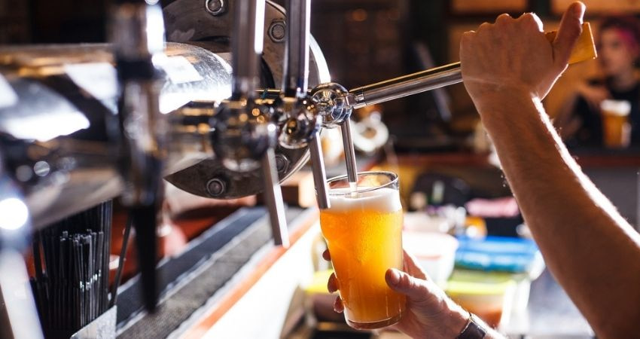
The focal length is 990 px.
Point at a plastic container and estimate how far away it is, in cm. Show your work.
Pixel: (500, 255)
Edge pixels: (457, 251), (543, 260)
Apparent size = √((543 − 457)² + (260 − 251)²) = 86 px
True size ≈ 16.9 cm
Distance from the camera = focal length × true size ÷ apparent size = 990 × 16.9 ÷ 86 = 194.5 cm
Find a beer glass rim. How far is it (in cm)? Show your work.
Pixel: (365, 190)
Edge pixels: (329, 187), (397, 177)
Apparent size = √((397 − 329)² + (187 − 177)²) = 69 px
True size ≈ 8.2 cm
Distance from the camera = focal length × true size ÷ apparent size = 990 × 8.2 ÷ 69 = 117.7 cm
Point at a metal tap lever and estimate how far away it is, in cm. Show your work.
Pixel: (446, 77)
Edge pixels: (344, 99), (592, 41)
Apparent size = √((592 − 344)² + (99 − 41)²) = 255 px
True size ≈ 24.4 cm
Distance from the camera = focal length × true size ÷ apparent size = 990 × 24.4 ÷ 255 = 94.7 cm
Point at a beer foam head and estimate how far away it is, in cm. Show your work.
Pixel: (366, 200)
Edge pixels: (330, 200), (399, 200)
Apparent size = 399 − 330 = 69 px
True size ≈ 8.0 cm
Distance from the camera = focal length × true size ÷ apparent size = 990 × 8.0 ÷ 69 = 114.8 cm
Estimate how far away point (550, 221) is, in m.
1.04
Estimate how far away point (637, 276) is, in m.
1.03
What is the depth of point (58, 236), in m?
0.98
